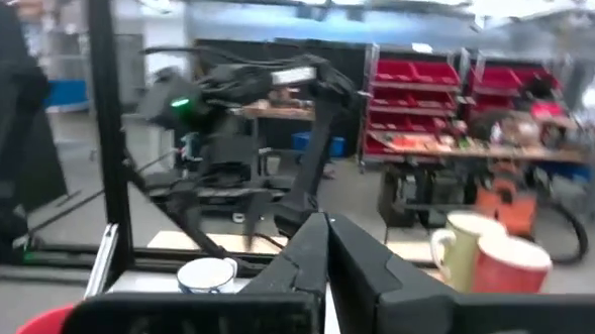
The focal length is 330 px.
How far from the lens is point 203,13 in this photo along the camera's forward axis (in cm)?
456.1

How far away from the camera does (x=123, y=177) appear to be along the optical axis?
592 millimetres

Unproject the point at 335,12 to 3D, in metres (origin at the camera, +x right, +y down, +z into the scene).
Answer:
(0.513, -2.080, 4.404)

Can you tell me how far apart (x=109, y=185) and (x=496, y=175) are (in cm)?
295.9

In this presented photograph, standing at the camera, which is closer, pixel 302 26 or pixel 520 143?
pixel 520 143

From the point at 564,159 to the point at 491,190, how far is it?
0.905m

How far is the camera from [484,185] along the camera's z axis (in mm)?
2731

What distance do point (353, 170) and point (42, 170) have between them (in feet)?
11.114

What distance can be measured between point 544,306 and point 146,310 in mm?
42

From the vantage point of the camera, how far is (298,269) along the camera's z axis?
0.066 m

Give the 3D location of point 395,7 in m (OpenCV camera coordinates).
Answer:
(1.287, -2.101, 4.312)

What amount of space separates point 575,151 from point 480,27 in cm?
205.0

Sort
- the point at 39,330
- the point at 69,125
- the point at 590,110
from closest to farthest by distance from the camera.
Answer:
the point at 39,330
the point at 590,110
the point at 69,125

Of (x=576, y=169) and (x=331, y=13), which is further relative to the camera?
(x=331, y=13)

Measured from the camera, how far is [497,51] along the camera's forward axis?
4223 millimetres

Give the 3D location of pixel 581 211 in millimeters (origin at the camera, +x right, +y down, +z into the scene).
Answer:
(2665, 418, 3077)

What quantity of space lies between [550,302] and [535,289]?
1.788ft

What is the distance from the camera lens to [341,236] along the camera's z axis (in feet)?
0.279

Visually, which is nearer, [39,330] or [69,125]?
[39,330]

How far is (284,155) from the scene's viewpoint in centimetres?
344.8

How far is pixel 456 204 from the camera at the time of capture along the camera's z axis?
9.448 feet

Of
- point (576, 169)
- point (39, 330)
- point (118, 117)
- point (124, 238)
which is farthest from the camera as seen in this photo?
point (576, 169)

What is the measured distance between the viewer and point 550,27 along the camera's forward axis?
410.6cm
